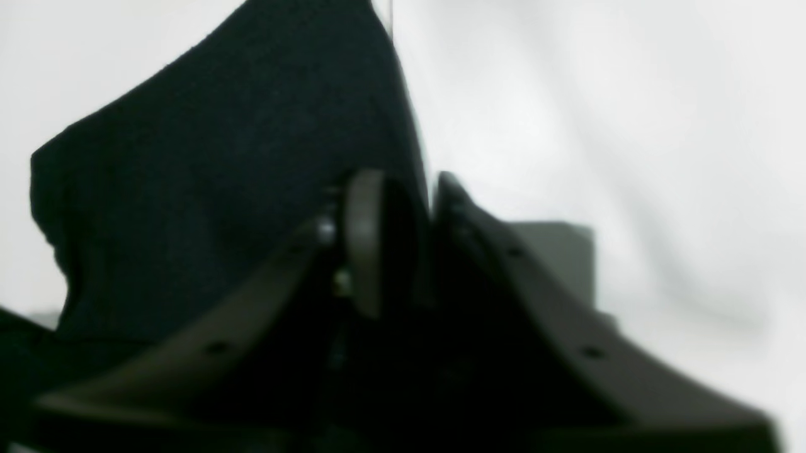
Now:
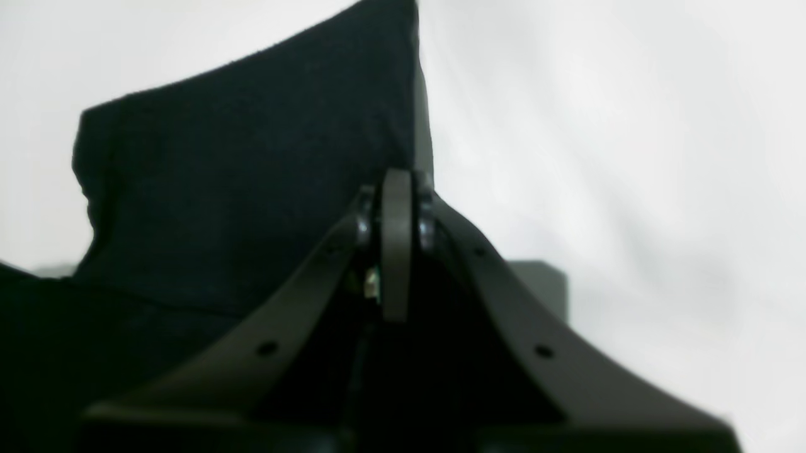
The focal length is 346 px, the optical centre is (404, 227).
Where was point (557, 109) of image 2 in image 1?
[568, 82]
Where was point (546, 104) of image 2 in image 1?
[554, 76]
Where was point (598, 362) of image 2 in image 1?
on the gripper
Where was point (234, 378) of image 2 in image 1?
on the gripper
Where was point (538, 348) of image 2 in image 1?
on the gripper
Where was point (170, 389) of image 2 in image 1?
on the gripper
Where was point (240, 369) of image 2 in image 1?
on the gripper
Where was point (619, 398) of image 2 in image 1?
on the gripper
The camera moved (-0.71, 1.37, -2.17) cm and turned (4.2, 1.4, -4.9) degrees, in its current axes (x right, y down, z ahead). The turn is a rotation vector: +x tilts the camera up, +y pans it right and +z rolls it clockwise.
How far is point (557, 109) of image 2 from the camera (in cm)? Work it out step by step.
In image 1: (568, 82)
Lens distortion: small
Corrected for the turn = (568, 82) rotated by (-4.2, -1.4, 4.9) degrees = (564, 126)
Disparity in y = 126 - 109 = 17 px
Pixels from centre = 126 - 227 = -101 px
Depth = (focal length · move down - pixels from centre · move ahead) / disparity = (346 · 1.37 - (-101) · (-2.17)) / 17 = (474.02 - 219.17) / 17 = 254.85 / 17 = 15.0 cm
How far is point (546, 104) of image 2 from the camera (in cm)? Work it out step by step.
In image 1: (554, 76)
Lens distortion: small
Corrected for the turn = (554, 76) rotated by (-4.2, -1.4, 4.9) degrees = (551, 119)
Disparity in y = 119 - 104 = 15 px
Pixels from centre = 119 - 227 = -108 px
Depth = (focal length · move down - pixels from centre · move ahead) / disparity = (346 · 1.37 - (-108) · (-2.17)) / 15 = (474.02 - 234.36) / 15 = 239.66 / 15 = 16.0 cm
